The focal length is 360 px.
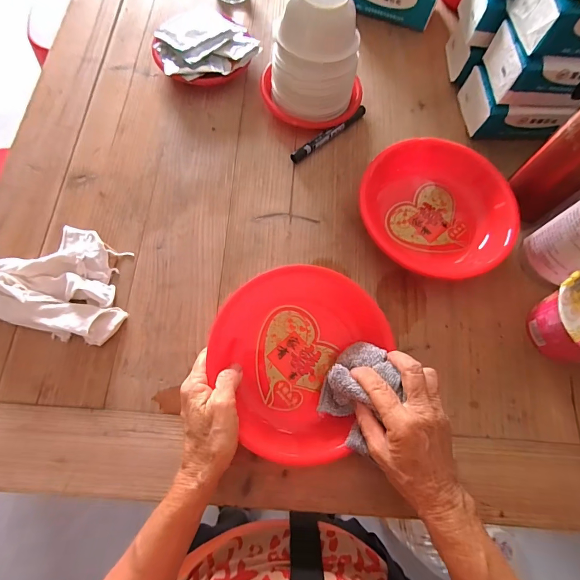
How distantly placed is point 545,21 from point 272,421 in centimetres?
52.0

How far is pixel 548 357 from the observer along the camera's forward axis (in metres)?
0.415

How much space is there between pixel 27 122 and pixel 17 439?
409 millimetres

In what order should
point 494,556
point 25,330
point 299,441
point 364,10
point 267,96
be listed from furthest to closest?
point 364,10, point 267,96, point 25,330, point 299,441, point 494,556

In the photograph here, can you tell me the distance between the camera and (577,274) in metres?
0.383

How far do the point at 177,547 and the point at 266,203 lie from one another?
14.70 inches

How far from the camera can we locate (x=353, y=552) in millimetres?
362

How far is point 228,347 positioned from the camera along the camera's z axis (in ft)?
1.195

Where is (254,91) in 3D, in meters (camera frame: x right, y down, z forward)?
(-0.054, -0.295, 0.531)

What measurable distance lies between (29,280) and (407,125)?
0.535m

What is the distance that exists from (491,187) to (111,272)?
1.574 feet

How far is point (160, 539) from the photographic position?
10.88 inches

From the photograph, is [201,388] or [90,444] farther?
[90,444]

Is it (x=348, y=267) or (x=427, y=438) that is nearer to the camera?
(x=427, y=438)

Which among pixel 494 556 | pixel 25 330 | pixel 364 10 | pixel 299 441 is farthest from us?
pixel 364 10

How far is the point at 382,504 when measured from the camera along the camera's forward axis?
1.175 ft

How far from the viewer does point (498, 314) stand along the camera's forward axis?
43.3 cm

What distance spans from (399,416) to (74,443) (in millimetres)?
327

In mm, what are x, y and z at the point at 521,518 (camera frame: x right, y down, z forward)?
(233, 230, 359)

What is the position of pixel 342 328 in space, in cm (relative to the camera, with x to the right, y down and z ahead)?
(5.8, 4.2, 39.0)

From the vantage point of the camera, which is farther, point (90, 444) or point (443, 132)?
point (443, 132)

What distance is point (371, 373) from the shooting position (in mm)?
343

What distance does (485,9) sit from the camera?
0.463m
